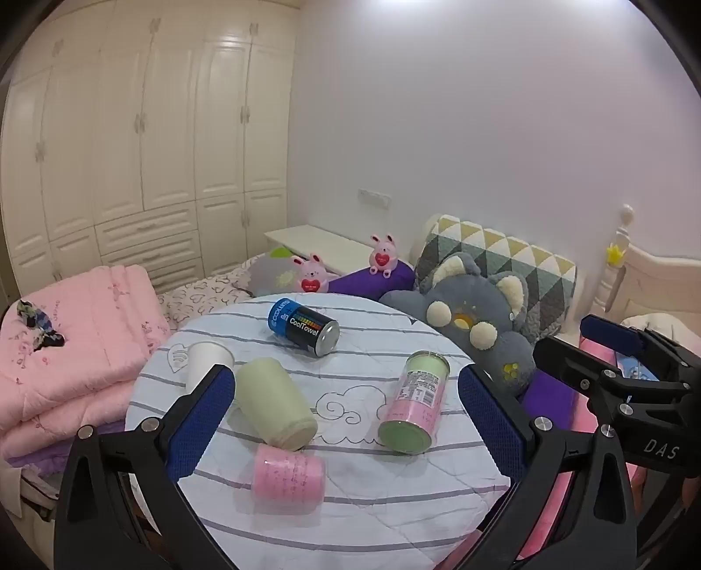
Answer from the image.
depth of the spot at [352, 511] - 21 centimeters
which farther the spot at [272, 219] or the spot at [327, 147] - the spot at [272, 219]
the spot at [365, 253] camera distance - 158 centimeters
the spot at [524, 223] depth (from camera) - 95 centimeters
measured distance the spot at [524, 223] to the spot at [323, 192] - 135 centimeters
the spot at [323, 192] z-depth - 185 centimeters
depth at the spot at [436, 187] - 122 centimeters
